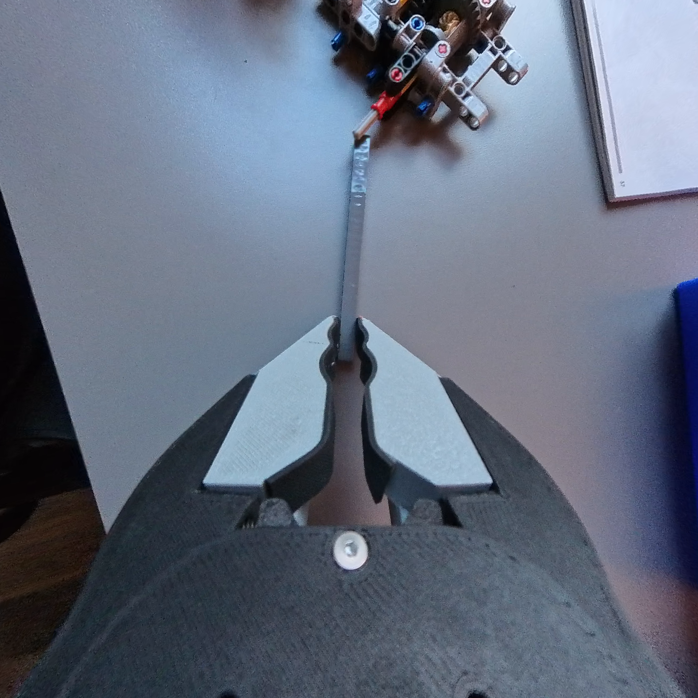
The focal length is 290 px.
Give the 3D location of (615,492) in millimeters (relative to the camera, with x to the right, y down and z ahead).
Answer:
(155, 83, 170)

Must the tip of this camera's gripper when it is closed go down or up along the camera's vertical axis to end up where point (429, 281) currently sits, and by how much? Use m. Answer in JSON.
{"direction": "up", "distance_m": 0.023}

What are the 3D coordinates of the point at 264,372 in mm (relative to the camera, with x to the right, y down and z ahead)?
(-28, 8, 97)

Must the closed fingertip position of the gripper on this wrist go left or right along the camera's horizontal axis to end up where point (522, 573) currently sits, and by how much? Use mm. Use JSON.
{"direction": "right", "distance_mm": 28}

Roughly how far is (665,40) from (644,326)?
0.170 meters

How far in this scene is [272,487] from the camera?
0.064 m

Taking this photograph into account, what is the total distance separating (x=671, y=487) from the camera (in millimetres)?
175

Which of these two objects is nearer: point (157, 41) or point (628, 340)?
point (157, 41)

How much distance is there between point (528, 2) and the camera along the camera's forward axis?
0.169 metres

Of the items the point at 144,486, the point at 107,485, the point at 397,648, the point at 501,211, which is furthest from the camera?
the point at 501,211

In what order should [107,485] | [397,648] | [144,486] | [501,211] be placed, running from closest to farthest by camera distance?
[397,648], [144,486], [107,485], [501,211]

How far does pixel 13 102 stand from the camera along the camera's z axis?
13.8cm

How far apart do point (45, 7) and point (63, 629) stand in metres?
0.248

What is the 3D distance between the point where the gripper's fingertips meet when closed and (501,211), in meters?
0.108

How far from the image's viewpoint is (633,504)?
0.562 feet

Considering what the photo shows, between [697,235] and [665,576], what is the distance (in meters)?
0.205

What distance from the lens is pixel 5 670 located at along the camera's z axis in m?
0.719

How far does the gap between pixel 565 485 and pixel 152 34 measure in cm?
32.2

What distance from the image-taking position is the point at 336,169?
15.5 cm

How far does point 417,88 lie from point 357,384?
0.156m

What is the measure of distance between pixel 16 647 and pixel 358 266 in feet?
4.159

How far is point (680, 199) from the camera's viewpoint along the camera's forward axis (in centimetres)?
17.8

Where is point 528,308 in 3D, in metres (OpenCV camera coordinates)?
(0.102, -0.023, 0.166)

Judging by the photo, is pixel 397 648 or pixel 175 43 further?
pixel 175 43

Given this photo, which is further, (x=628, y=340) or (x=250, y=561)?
(x=628, y=340)

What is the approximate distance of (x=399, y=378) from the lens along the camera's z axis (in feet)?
0.313

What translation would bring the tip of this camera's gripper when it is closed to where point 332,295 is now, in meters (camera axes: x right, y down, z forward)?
(-0.008, -0.014, 0.001)
